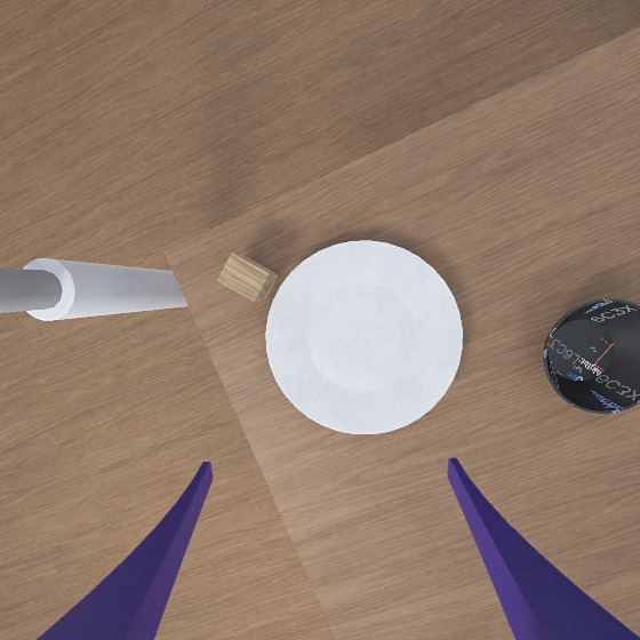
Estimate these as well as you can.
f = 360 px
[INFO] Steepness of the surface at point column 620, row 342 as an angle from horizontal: 57°
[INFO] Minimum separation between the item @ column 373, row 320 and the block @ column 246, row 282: 1.2cm
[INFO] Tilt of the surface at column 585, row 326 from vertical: 89°
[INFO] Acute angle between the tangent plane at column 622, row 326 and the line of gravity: 31°
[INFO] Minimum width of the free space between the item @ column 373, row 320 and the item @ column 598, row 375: 9.2cm
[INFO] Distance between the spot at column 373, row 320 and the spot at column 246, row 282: 17.7cm
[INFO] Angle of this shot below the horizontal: 83°
